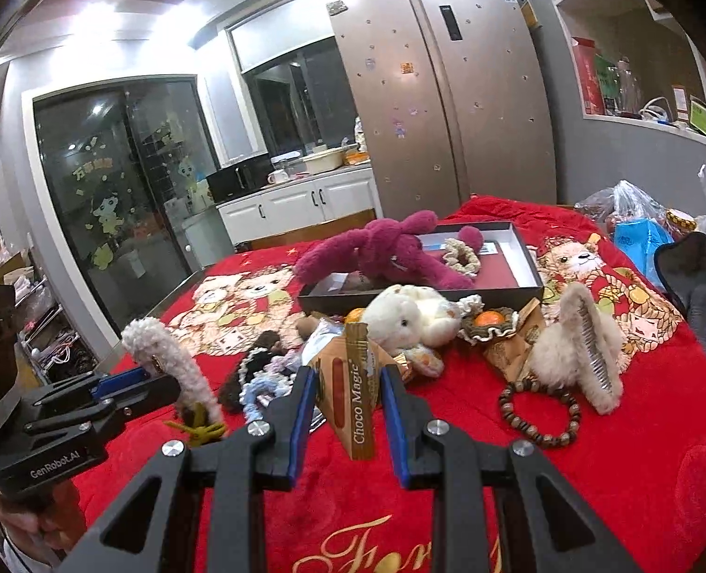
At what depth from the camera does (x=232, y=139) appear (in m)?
2.128

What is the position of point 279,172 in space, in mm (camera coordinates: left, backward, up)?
(531, -1934, 839)

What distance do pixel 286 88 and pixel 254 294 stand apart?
7.183 feet

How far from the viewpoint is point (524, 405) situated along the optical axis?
19.9 cm

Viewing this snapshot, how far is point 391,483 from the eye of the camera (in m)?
0.178

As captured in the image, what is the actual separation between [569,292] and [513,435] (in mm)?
126

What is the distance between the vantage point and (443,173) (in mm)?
1209

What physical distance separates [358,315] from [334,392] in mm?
215

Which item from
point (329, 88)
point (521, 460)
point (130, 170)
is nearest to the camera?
point (521, 460)

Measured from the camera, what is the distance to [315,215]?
1.931 metres

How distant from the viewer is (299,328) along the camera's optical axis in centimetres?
36.1

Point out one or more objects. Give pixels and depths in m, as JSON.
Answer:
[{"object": "snack packet", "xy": [356, 388], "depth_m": 0.105}, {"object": "black tray", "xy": [525, 266], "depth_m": 0.347}]

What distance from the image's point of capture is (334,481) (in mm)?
189

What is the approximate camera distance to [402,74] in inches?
39.53

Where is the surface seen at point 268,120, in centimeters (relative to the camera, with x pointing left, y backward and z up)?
(71.4, -208.8, 143.0)

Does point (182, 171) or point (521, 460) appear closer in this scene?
point (521, 460)

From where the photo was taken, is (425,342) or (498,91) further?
(498,91)

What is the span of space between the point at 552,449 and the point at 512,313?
15.0 cm
